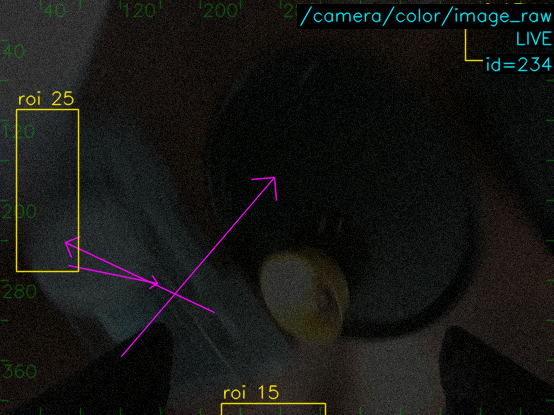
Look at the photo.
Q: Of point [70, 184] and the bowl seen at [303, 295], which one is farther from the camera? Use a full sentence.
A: Seen from the camera, of the bowl seen at [303, 295] and point [70, 184] the further one is point [70, 184].
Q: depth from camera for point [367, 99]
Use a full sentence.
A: The depth of point [367, 99] is 374 millimeters.
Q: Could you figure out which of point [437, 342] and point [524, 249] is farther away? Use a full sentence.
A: Comparing point [437, 342] with point [524, 249], the object at greater depth is point [437, 342].
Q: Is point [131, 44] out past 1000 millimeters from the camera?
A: no
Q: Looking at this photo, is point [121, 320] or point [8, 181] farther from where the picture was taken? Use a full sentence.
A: In terms of distance to the camera, between point [121, 320] and point [8, 181] the larger belongs to point [8, 181].
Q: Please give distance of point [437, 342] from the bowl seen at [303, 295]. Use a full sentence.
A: A straight line from point [437, 342] to the bowl seen at [303, 295] would be 178 millimeters long.
